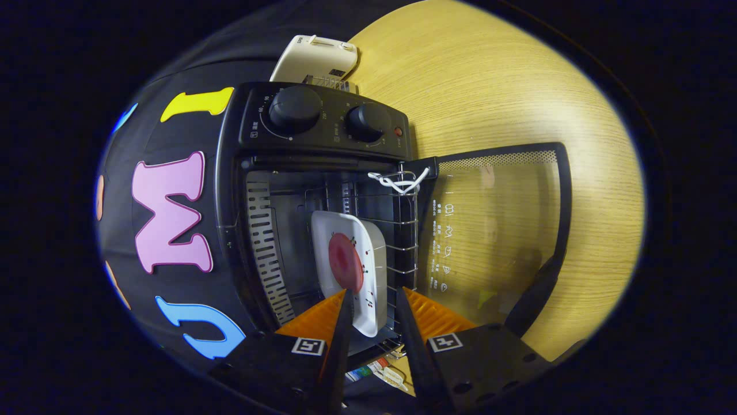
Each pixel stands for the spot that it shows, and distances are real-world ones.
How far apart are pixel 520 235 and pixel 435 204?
8.5 cm

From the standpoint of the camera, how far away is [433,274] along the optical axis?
0.551 ft

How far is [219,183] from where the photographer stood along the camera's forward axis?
0.086m

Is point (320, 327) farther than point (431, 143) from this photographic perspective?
No

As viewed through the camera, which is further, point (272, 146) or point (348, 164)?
point (348, 164)

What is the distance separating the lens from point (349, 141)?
0.132m

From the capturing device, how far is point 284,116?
91 millimetres

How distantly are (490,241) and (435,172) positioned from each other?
0.269 ft

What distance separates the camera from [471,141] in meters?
0.133

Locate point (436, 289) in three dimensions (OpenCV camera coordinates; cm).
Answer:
(6.3, 9.2, 16.4)

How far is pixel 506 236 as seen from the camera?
11.7 cm

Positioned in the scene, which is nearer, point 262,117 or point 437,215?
point 262,117

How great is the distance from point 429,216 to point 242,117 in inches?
7.21

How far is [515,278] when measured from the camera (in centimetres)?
10.7

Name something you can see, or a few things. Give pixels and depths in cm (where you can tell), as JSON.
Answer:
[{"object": "black toaster oven", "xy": [322, 124], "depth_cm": 11.9}, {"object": "wooden table", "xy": [489, 86]}, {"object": "white square plate", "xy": [371, 259]}, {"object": "white cord", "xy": [402, 185]}, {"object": "wire rack", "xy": [403, 242]}, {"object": "cream-coloured appliance", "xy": [316, 57]}]

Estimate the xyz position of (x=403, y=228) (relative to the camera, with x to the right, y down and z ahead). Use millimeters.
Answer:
(27, 19, 167)

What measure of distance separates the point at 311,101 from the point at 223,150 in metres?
0.071

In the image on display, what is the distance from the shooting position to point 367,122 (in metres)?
0.124
